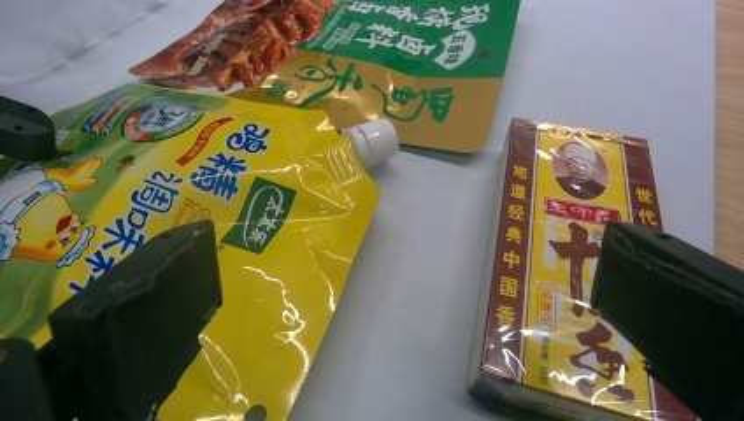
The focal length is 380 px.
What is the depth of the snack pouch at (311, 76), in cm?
23.8
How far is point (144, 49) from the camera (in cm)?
27.9
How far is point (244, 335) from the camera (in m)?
0.131
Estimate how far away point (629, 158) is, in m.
0.162
